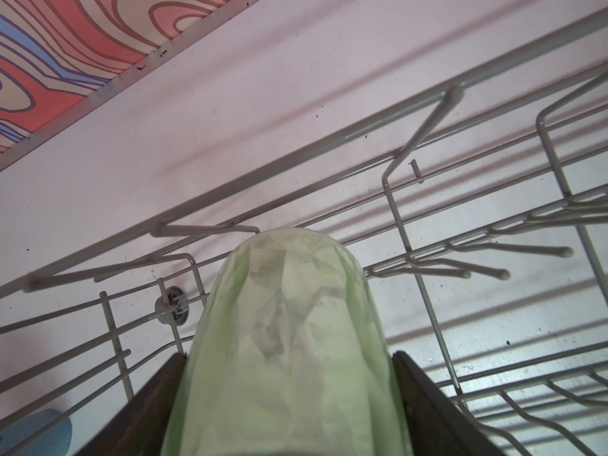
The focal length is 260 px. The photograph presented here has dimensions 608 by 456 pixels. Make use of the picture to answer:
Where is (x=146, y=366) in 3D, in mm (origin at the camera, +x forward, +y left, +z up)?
(272, 174, -143)

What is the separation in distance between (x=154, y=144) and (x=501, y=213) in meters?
0.348

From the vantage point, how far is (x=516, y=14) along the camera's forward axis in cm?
23.0

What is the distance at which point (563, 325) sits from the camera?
21.7cm

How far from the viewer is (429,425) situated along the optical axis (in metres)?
0.071

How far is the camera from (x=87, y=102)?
12.21 inches

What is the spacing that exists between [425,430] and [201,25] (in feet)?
1.261

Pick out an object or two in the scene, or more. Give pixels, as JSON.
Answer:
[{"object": "green tumbler", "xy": [287, 355]}]

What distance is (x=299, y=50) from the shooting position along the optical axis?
0.257 m

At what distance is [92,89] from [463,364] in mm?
497

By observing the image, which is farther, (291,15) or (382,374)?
(291,15)

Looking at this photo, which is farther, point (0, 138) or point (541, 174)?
point (0, 138)

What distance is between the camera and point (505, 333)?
22.3 cm

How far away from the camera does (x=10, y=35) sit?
0.226m

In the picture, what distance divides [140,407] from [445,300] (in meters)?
0.233

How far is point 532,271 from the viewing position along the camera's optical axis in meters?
0.221

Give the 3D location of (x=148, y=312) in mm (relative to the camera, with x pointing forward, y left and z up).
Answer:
(274, 174, -88)

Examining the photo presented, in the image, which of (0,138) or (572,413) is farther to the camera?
(0,138)
